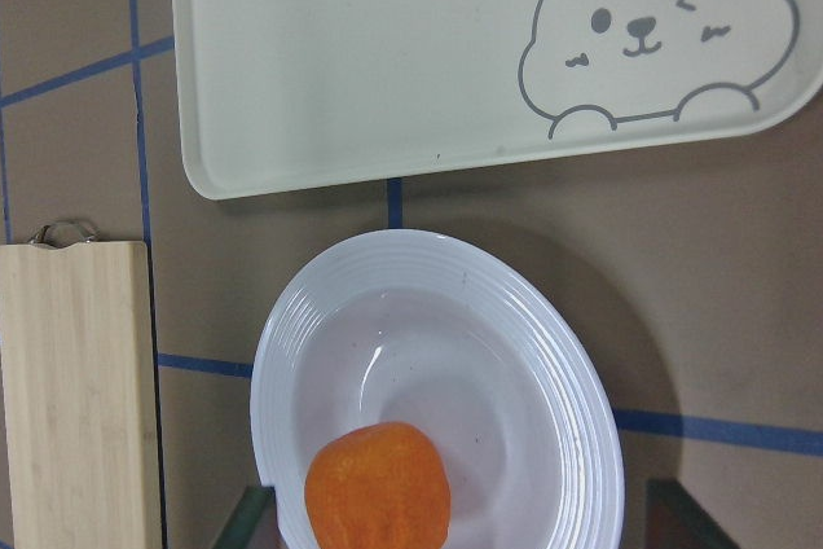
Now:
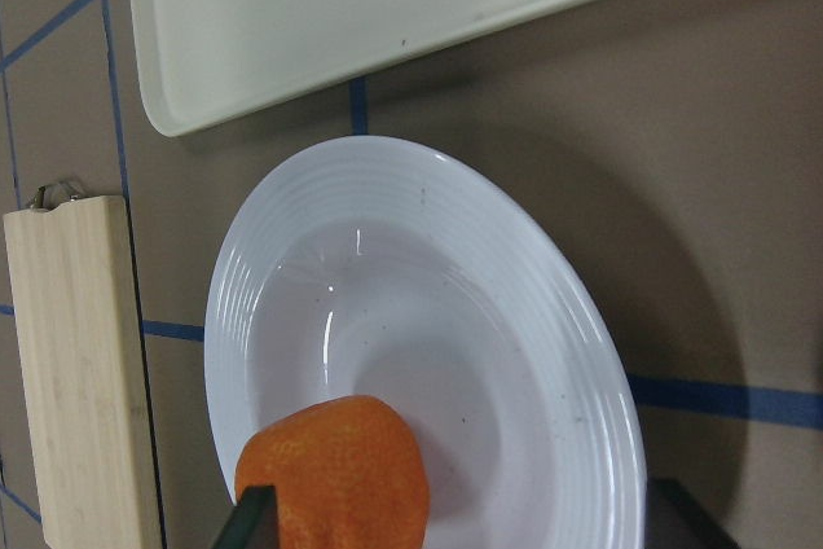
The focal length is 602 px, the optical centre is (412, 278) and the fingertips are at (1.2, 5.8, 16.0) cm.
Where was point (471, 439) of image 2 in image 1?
[482, 455]
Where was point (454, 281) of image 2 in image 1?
[477, 337]
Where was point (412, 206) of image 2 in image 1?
[454, 283]
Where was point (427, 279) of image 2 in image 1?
[452, 332]
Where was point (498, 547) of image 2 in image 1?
[504, 538]
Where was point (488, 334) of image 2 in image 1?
[501, 377]
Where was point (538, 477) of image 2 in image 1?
[539, 483]
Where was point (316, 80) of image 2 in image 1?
[360, 174]
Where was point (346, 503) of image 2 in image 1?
[402, 503]
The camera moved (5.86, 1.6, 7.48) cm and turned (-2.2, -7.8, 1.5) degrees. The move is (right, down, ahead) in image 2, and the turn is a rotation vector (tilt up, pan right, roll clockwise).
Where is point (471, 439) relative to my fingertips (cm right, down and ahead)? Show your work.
Same point in image 1: (482, 455)
Lens distortion: small
Without the rotation = (482, 455) rotated by (2.2, 7.8, -1.5) degrees = (570, 431)
Shift in x = 570 - 471 = 99 px
Pixels from centre = 570 - 412 = 158 px
Depth = (focal length · move right - pixels from centre · move ahead) / shift = (602 · 5.86 - 158 · 7.48) / 99 = (3527.72 - 1181.84) / 99 = 2345.88 / 99 = 23.7 cm
Right of the camera = (x - centre x) · depth / focal length = (471 - 412) · 23.7 / 602 = 2.3 cm
Down from the camera = (y - centre y) · depth / focal length = (439 - 278) · 23.7 / 602 = 6.3 cm
From the fingertips = (right, down, depth) - fingertips = (2.3, 6.3, 23.7) - (1.2, 5.8, 16.0) = (1.1, 0.5, 7.7) cm
Between the fingers? no
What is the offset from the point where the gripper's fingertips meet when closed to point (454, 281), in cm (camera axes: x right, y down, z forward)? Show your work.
Same point in image 1: (477, 337)
Lens distortion: small
Without the rotation = (477, 337) rotated by (2.2, 7.8, -1.5) degrees = (563, 312)
Shift in x = 563 - 454 = 109 px
Pixels from centre = 563 - 412 = 151 px
Depth = (focal length · move right - pixels from centre · move ahead) / shift = (602 · 5.86 - 151 · 7.48) / 109 = (3527.72 - 1129.48) / 109 = 2398.24 / 109 = 22.0 cm
Right of the camera = (x - centre x) · depth / focal length = (454 - 412) · 22.0 / 602 = 1.5 cm
Down from the camera = (y - centre y) · depth / focal length = (281 - 278) · 22.0 / 602 = 0.1 cm
From the fingertips = (right, down, depth) - fingertips = (1.5, 0.1, 22.0) - (1.2, 5.8, 16.0) = (0.3, -5.7, 6.0) cm
Between the fingers? no
